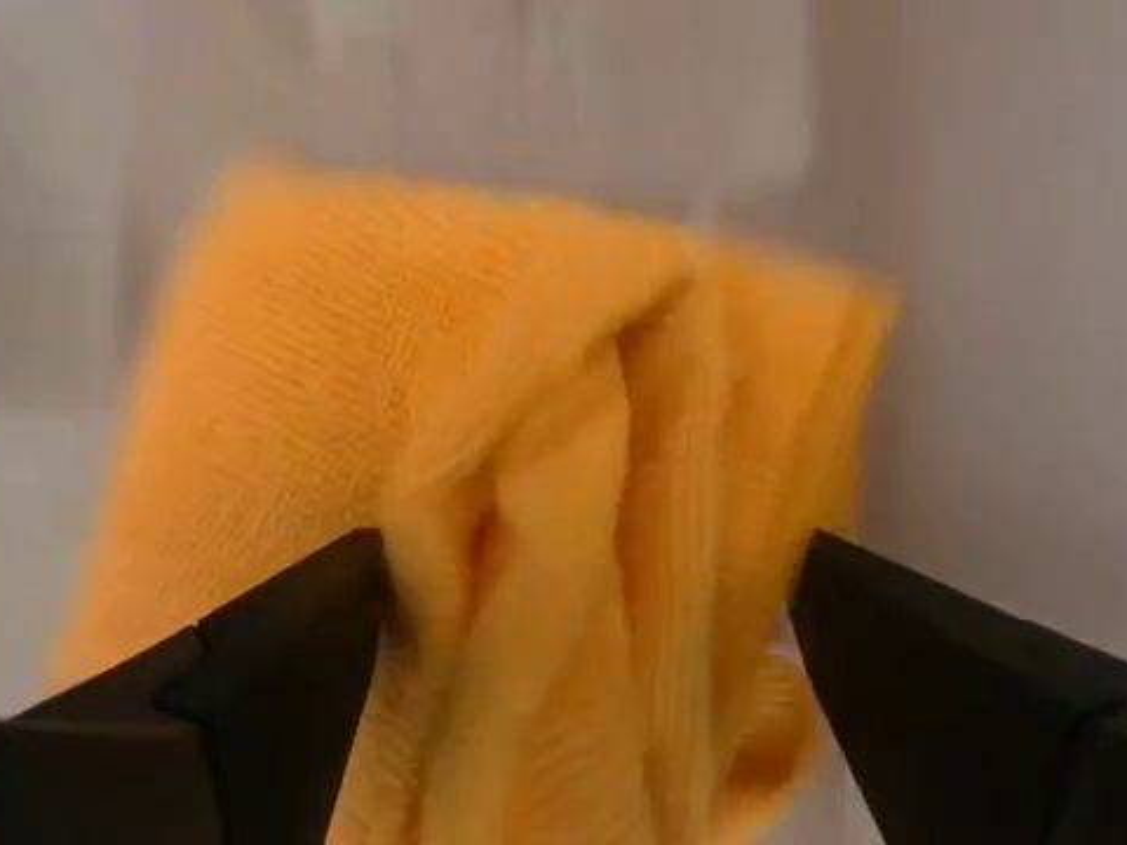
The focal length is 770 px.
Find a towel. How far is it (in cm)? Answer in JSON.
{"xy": [538, 383], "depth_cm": 9.6}
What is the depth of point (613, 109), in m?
0.125
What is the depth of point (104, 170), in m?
0.158
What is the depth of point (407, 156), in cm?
13.6
